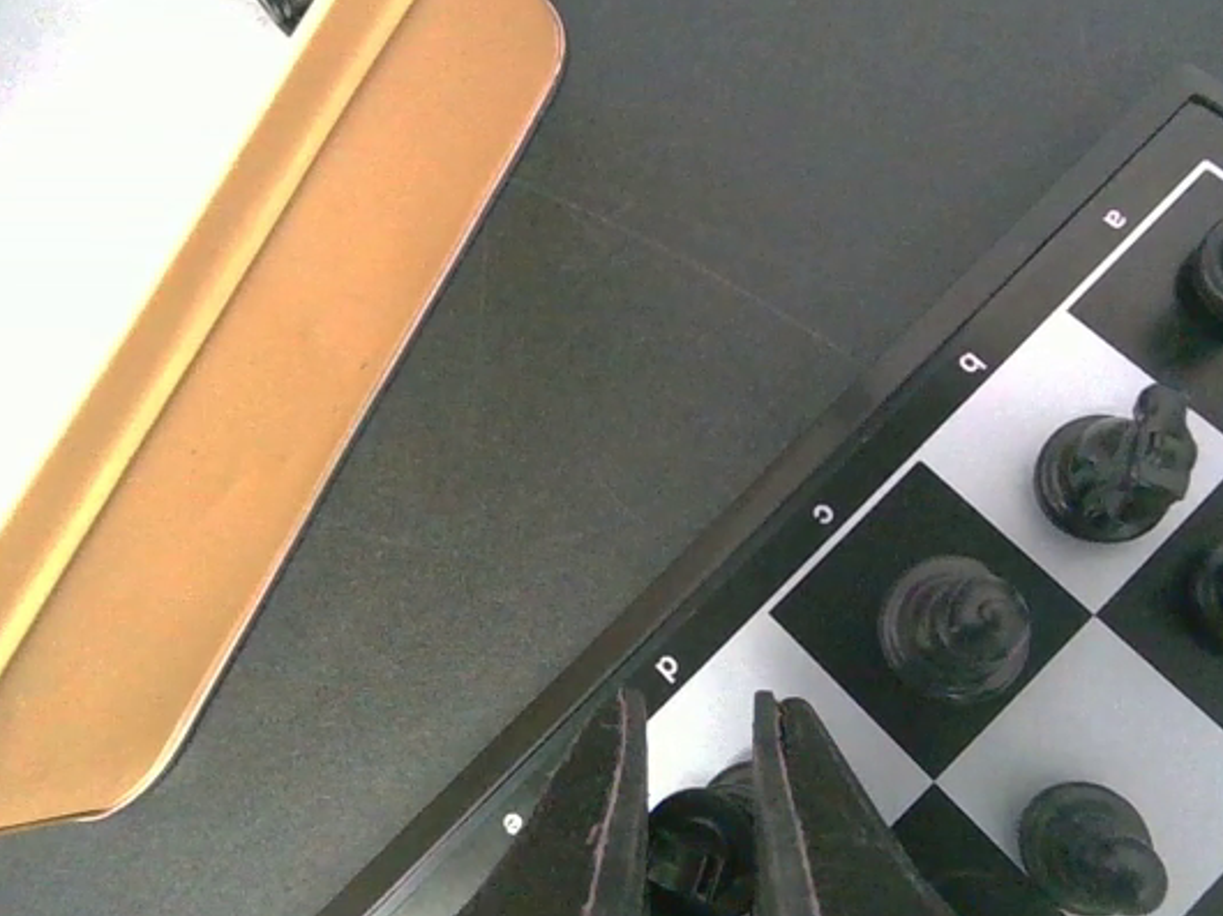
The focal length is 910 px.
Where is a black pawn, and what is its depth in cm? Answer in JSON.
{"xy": [1088, 852], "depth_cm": 10.4}
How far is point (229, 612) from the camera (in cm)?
15.6
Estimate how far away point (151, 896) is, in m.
0.152
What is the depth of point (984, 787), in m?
0.119
